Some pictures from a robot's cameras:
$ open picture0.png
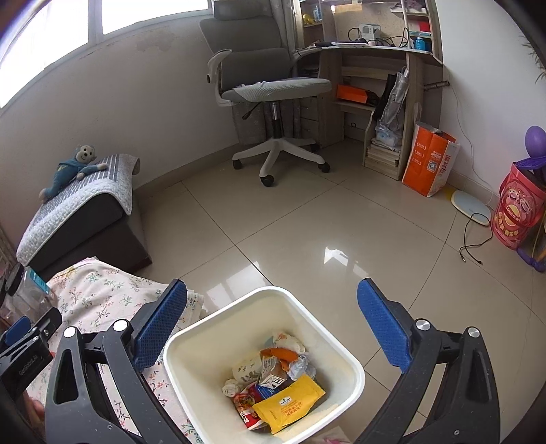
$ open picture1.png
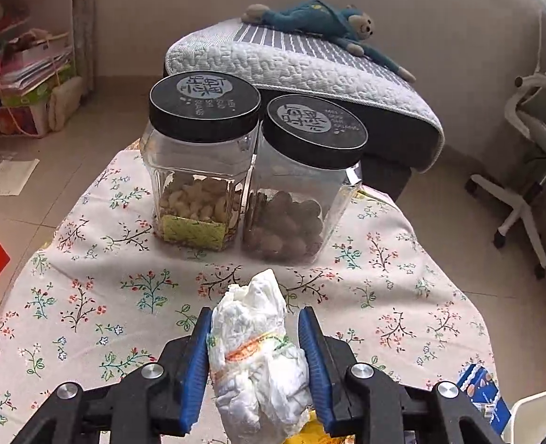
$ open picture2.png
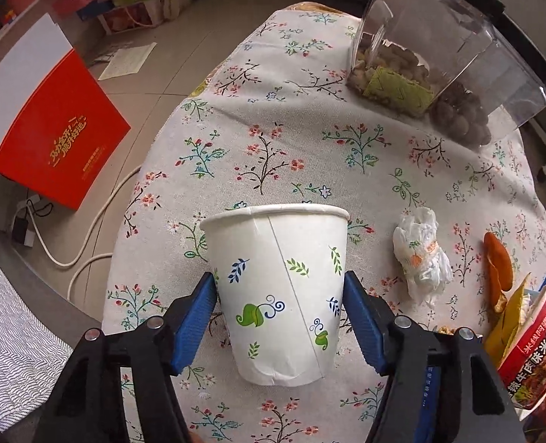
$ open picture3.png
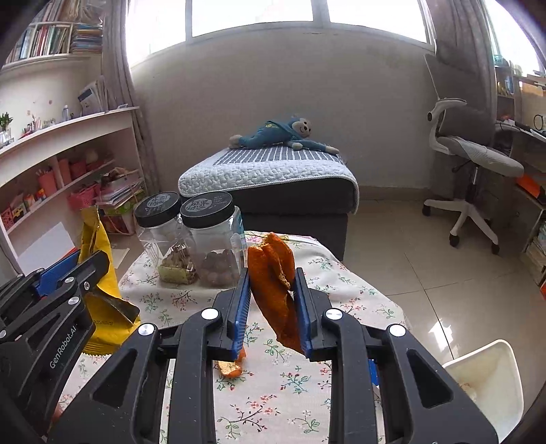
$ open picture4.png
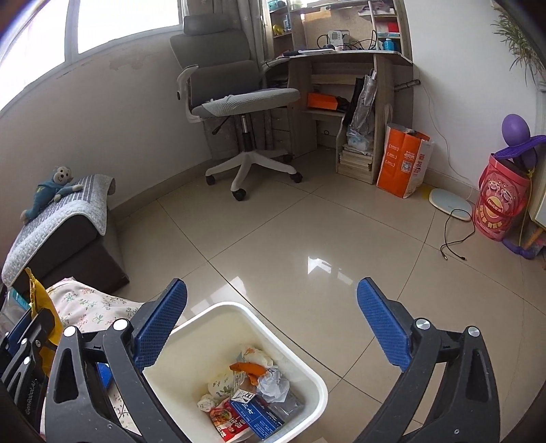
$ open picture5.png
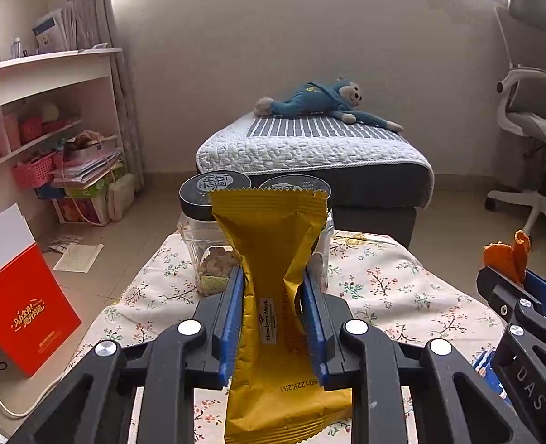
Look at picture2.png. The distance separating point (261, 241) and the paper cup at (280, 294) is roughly 2 cm.
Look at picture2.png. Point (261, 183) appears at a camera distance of 17 cm.
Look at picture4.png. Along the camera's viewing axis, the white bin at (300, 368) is 21 cm out.
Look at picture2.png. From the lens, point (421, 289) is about 13 cm away.
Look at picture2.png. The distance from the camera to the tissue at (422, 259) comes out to 13 cm.
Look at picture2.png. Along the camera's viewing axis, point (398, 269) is 16 cm out.
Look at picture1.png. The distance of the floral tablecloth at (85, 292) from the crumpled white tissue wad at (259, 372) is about 25 cm.
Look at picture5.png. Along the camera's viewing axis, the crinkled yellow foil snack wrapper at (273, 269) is 12 cm out.
